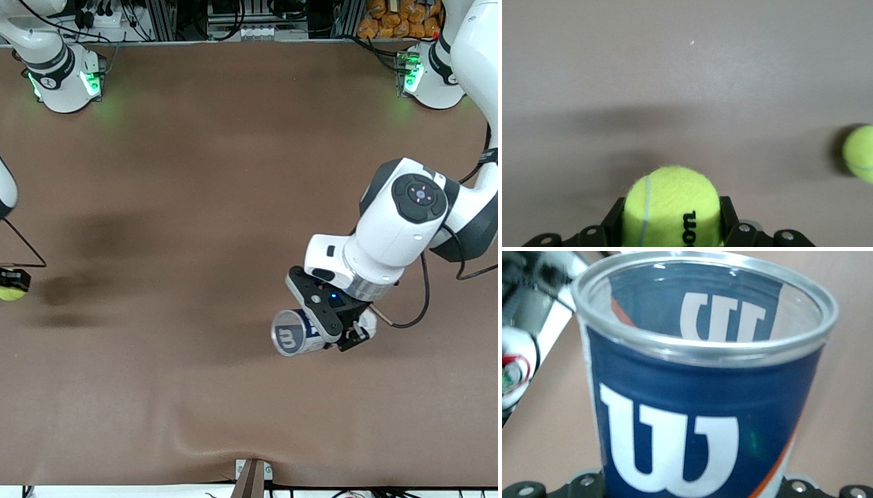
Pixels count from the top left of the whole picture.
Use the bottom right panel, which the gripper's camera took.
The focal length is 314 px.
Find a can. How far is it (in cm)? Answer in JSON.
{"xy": [694, 416], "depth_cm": 7.6}
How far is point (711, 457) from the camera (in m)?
0.082
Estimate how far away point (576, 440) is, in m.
0.408
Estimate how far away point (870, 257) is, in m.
0.409
